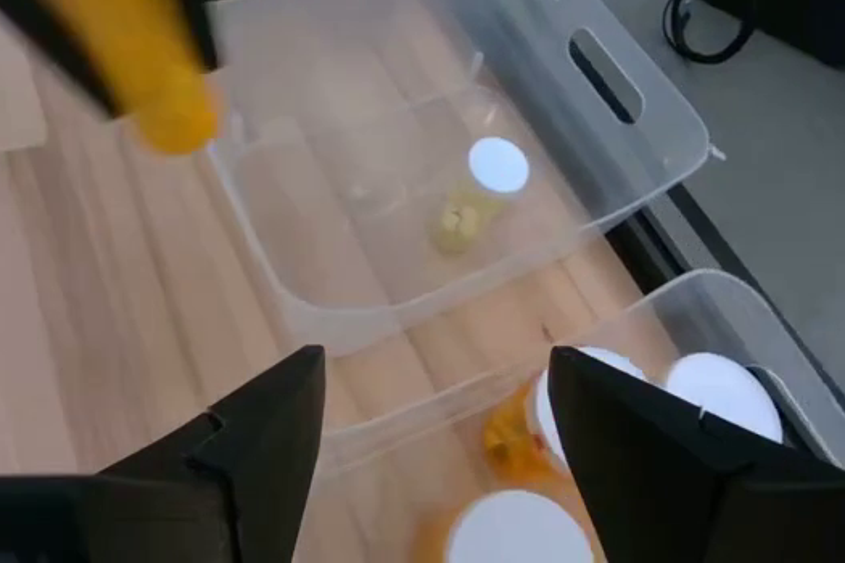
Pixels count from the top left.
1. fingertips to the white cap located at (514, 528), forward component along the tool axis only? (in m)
0.020 m
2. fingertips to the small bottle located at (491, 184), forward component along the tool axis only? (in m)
0.116 m
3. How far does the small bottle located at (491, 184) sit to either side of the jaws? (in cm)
right: 2.8 cm
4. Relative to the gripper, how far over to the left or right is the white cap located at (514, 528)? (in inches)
right: 0.9 in
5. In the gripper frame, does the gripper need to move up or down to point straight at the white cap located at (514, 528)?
down
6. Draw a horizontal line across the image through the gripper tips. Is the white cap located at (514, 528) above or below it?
below
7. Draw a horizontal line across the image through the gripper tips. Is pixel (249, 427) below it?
yes
